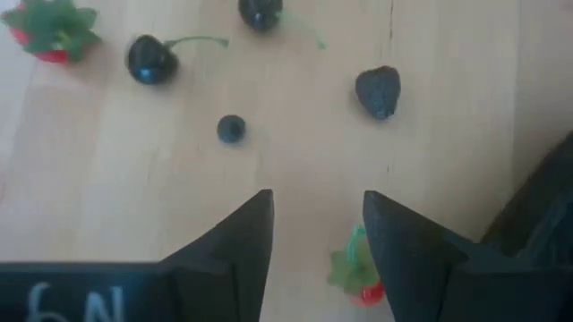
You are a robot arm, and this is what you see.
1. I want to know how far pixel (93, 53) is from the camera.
17 centimeters
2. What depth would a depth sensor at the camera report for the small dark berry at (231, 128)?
16 centimeters
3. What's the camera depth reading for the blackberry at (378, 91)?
15 centimeters
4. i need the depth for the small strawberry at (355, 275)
15 centimeters
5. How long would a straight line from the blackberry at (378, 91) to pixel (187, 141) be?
11 centimeters
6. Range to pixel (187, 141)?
16 centimeters
